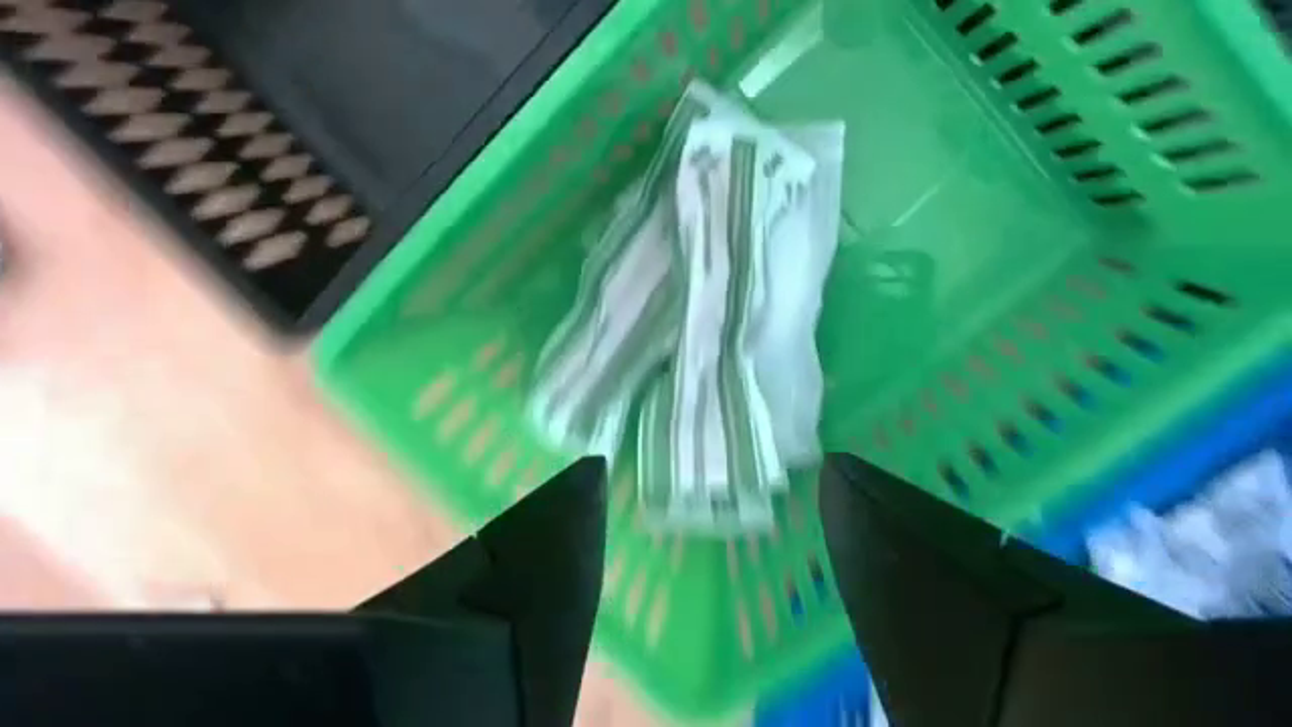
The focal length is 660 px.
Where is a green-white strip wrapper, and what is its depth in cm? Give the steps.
Location: (705, 346)
Endpoints: (706, 528), (741, 118)
Span in the image = √((741 − 706)² + (528 − 118)²) = 411 px
Physical span ≈ 9.4 cm
Depth = focal length × physical span / span in the image = 660 × 9.4 / 411 = 15.1 cm
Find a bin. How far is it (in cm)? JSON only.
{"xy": [970, 241], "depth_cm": 15.4}
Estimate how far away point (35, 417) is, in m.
0.20
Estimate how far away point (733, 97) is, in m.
0.15
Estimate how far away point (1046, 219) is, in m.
0.15
